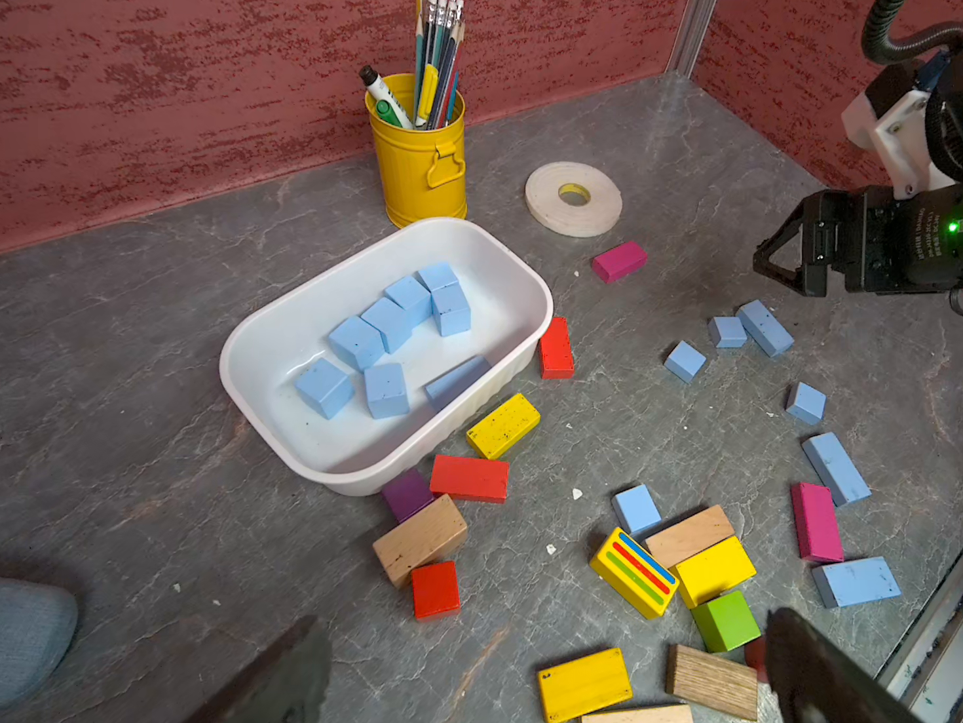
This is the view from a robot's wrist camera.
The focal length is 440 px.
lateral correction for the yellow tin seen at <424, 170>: Left: 120 millimetres
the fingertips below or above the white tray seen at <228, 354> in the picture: Below
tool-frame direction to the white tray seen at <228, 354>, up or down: Down
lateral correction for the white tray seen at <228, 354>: Left: 232 millimetres
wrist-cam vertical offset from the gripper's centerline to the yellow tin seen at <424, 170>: Up: 66 millimetres
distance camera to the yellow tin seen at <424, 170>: 432 millimetres
